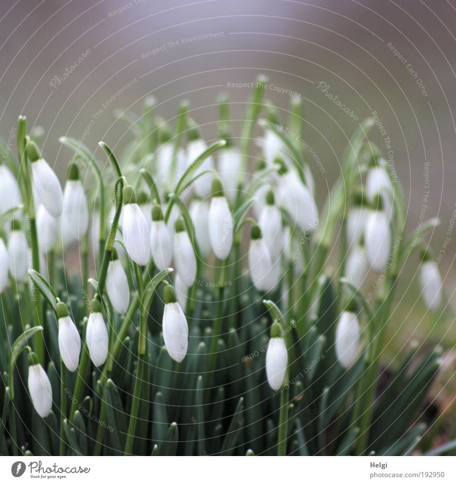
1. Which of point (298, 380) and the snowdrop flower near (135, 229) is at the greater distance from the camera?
That's point (298, 380).
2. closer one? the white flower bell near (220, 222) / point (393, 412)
The nearer one is the white flower bell near (220, 222).
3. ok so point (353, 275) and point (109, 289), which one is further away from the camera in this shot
I'd go with point (353, 275).
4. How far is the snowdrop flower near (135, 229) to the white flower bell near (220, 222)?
It comes to 32 mm.
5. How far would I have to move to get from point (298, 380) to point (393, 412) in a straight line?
Looks like 42 mm.
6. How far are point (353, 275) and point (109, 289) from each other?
About 104 mm.
